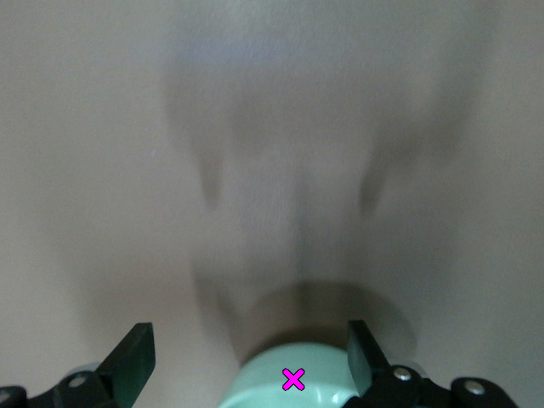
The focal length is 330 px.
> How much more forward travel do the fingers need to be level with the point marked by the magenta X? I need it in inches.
0.3
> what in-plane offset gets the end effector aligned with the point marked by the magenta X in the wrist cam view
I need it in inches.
right 0.8; down 1.4
